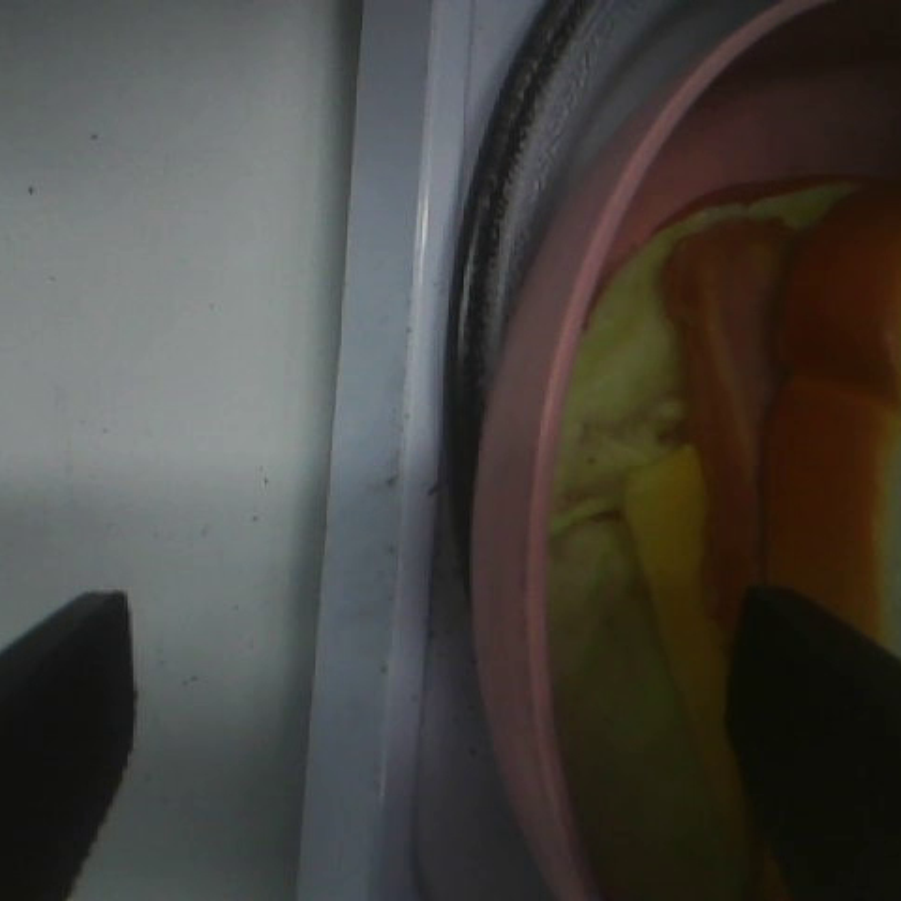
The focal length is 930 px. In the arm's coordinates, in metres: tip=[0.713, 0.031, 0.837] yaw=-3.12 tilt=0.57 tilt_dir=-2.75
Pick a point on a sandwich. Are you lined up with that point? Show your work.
Sandwich: at (717, 562)
Going straight down, the gripper lands at: (202, 499)
Error right in the picture ≈ 0.064 m
Error up in the picture ≈ 0.000 m
Picture right, in the arm's axes = (cos(yaw), sin(yaw)) = (cos(-3.12), sin(-3.12)) = (-1.000, -0.022)
Picture up, in the arm's axes = (-sin(yaw), cos(yaw)) = (0.022, -1.000)
Move = error right × picture right + error up × picture up = 0.064 × (-1.000, -0.022) + 0.000 × (0.022, -1.000) = (-0.064, -0.001) m
Goal = tip + move = (0.713, 0.031) + (-0.064, -0.001) = (0.649, 0.030) m
Length of the move = √((-0.064)² + (-0.001)²) = 0.064 m
Lined up (within 0.02 m)? 0.064 ≥ 0.02, so no
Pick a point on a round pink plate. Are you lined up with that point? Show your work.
Round pink plate: at (509, 620)
Going straight down, the gripper lands at: (202, 499)
Error right in the picture ≈ 0.018 m
Error up in the picture ≈ 0.000 m
Picture right, in the arm's axes = (cos(yaw), sin(yaw)) = (cos(-3.12), sin(-3.12)) = (-1.000, -0.022)
Picture up, in the arm's axes = (-sin(yaw), cos(yaw)) = (0.022, -1.000)
Move = error right × picture right + error up × picture up = 0.018 × (-1.000, -0.022) + 0.000 × (0.022, -1.000) = (-0.018, 0.000) m
Goal = tip + move = (0.713, 0.031) + (-0.018, 0.000) = (0.695, 0.031) m
Length of the move = √((-0.018)² + 0.000²) = 0.018 m
Lined up (within 0.02 m)? 0.018 < 0.02, so yes
